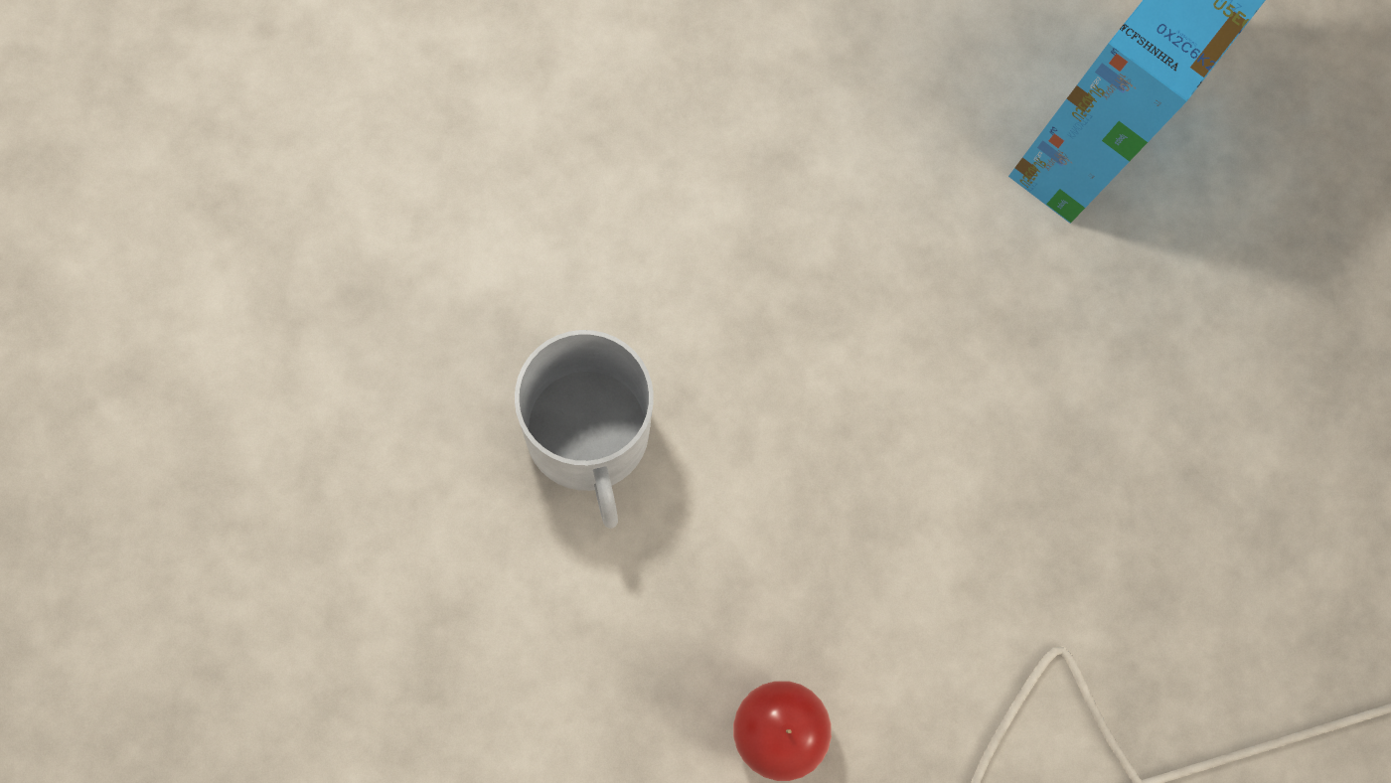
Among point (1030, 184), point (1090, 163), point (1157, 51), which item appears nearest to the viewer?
point (1157, 51)

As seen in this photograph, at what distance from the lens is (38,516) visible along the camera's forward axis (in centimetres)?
101.5

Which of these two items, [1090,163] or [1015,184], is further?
[1015,184]

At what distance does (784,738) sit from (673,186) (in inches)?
16.67

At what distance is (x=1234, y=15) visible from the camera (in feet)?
2.94

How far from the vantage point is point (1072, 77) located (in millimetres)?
1135

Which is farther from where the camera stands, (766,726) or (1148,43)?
(766,726)

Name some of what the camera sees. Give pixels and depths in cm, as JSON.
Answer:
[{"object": "box", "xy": [1128, 97], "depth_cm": 92.1}]

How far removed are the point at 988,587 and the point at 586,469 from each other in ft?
1.04

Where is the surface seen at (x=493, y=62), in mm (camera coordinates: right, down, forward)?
(-158, -257, 1109)

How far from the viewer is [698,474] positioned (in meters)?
1.05

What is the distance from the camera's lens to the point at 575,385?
1.05 metres

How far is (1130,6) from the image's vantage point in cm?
115.1

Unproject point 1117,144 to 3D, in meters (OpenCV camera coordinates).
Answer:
(0.289, -0.169, 0.974)

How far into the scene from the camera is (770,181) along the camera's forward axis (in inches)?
43.36

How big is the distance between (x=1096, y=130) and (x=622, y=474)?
1.338ft

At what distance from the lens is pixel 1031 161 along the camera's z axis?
42.11 inches

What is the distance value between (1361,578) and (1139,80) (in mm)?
431
